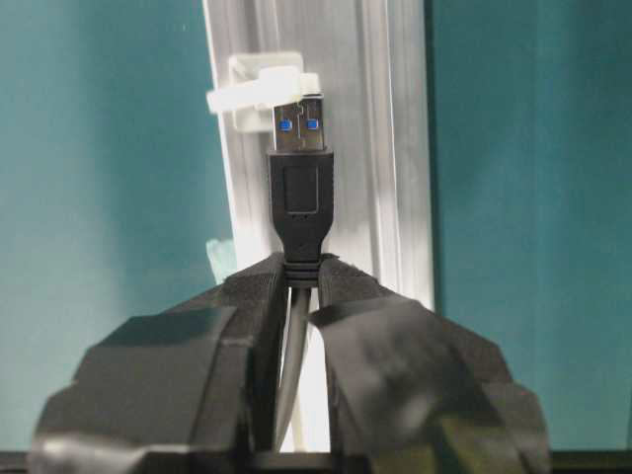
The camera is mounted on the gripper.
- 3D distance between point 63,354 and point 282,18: 13.8 cm
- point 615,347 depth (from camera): 24.4 cm
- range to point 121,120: 20.5 cm
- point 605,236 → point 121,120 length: 17.2 cm
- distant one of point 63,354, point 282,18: Point 63,354
